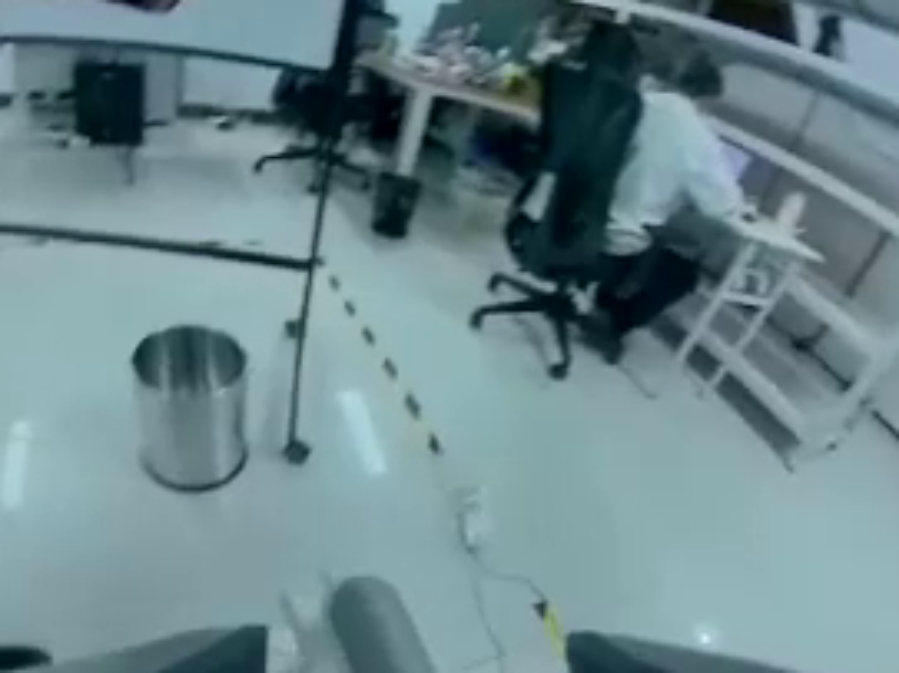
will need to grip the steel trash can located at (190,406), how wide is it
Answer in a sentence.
The estimated width of the steel trash can located at (190,406) is 8.4 in.
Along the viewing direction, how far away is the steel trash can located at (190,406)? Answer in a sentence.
Seen from the camera, the steel trash can located at (190,406) lies at a depth of 36.0 in.
